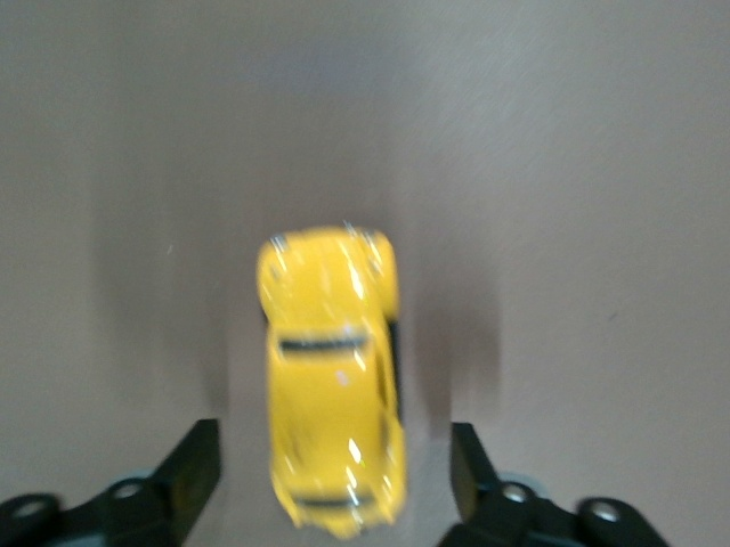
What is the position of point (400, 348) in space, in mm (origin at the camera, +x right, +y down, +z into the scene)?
(12, 26, 160)

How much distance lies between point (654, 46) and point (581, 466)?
6.02 inches

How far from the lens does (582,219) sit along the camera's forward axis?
15.7 cm

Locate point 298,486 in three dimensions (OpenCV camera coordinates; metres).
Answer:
(-0.020, 0.060, 0.125)

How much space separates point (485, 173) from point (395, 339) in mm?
68

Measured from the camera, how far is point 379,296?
5.11 inches

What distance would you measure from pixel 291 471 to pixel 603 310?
119mm

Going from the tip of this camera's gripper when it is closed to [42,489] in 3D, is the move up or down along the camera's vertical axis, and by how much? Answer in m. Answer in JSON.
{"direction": "down", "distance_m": 0.022}

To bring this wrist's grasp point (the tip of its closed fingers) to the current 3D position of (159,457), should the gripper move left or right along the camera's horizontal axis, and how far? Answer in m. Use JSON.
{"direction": "left", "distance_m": 0.068}

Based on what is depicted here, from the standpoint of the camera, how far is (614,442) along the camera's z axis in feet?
0.51

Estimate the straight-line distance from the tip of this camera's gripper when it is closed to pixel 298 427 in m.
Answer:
0.04

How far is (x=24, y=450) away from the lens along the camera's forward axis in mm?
169

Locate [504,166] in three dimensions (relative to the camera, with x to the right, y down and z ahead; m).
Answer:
(0.049, -0.039, 0.159)

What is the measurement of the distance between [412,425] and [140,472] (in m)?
0.10

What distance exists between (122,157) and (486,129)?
0.448 feet

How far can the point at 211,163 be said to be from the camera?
0.17 m

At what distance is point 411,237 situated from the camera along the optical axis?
0.16m

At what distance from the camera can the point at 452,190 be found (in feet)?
0.53

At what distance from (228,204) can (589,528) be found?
0.480 feet

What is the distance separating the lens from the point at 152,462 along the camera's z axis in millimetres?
166

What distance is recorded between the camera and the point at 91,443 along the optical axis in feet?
0.55

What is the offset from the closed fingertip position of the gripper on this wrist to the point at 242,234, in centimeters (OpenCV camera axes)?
(-3.6, -7.5, 0.0)
